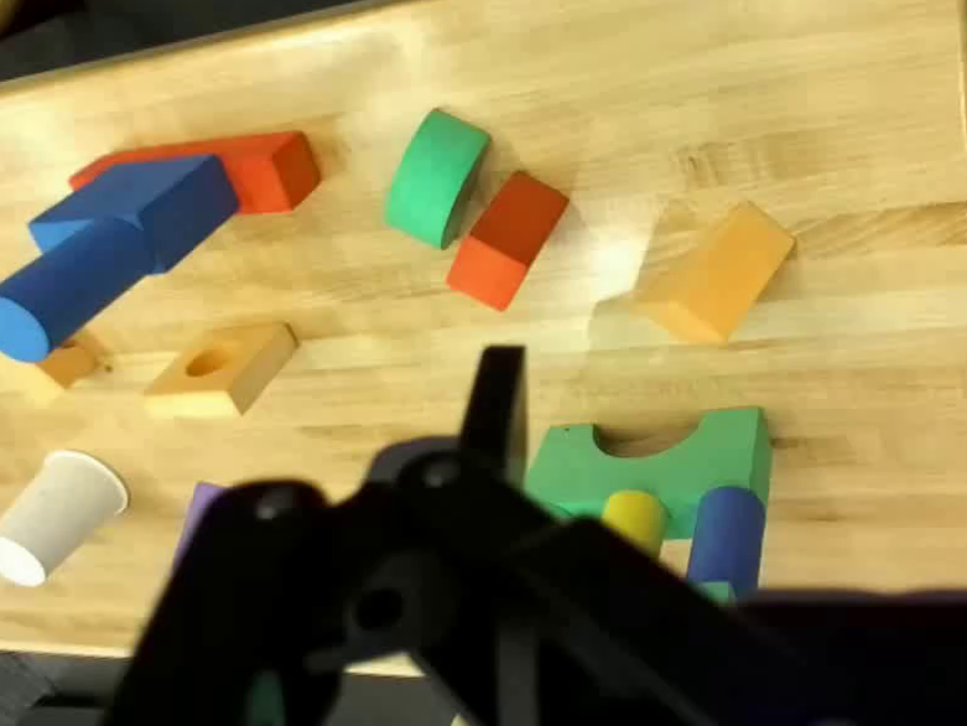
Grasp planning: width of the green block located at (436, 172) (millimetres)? I'd say 40 millimetres.
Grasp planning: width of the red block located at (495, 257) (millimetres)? I'd say 36 millimetres.
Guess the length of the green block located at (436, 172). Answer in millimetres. Best guess, 71 millimetres.
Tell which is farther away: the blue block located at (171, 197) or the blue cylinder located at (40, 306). The blue block is farther.
